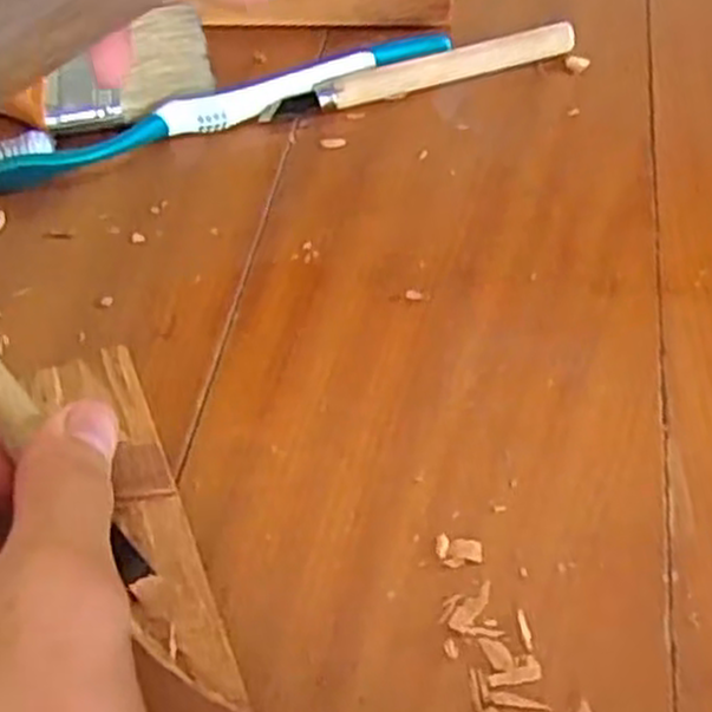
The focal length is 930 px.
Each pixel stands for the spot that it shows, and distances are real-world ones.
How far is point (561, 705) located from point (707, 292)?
0.147m

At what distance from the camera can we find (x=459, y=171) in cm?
34.0

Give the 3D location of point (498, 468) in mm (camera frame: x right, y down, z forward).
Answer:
(39, 31, 261)

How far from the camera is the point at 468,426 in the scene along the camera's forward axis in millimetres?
271

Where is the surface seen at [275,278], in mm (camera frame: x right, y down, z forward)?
(-27, -26, 310)

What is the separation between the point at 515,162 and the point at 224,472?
0.537 feet

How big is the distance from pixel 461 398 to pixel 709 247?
0.106m

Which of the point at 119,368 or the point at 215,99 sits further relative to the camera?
the point at 215,99

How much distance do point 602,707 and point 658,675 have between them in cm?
1.6

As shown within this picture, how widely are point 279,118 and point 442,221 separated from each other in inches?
3.33

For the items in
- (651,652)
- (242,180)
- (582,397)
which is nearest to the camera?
(651,652)

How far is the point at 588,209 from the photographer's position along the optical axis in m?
0.330

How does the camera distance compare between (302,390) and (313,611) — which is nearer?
(313,611)

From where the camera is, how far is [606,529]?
9.80 inches

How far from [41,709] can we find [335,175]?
0.244 m

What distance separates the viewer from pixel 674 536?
24.8 cm

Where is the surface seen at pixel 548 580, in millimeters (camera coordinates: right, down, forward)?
(49, 57, 239)

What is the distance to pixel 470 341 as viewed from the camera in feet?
0.958

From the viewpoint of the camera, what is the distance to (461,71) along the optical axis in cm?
37.1

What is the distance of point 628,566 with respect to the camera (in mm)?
242

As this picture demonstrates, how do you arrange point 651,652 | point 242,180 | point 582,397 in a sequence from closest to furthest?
point 651,652 → point 582,397 → point 242,180

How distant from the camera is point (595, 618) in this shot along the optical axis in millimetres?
233

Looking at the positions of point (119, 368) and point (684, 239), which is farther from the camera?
point (684, 239)
